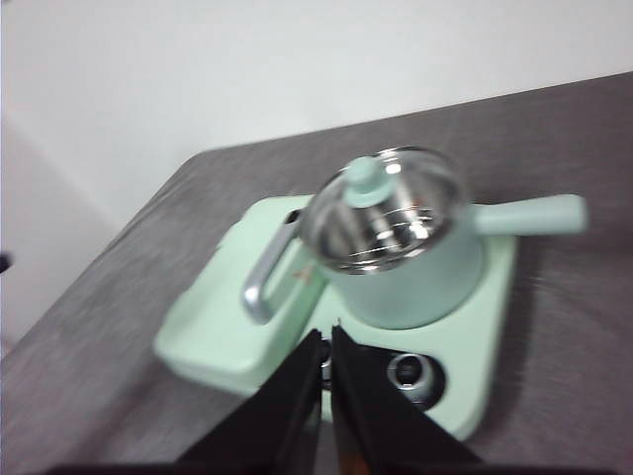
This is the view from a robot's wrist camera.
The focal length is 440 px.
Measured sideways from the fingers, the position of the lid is 5.2 cm right.
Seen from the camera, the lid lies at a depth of 39.5 cm.
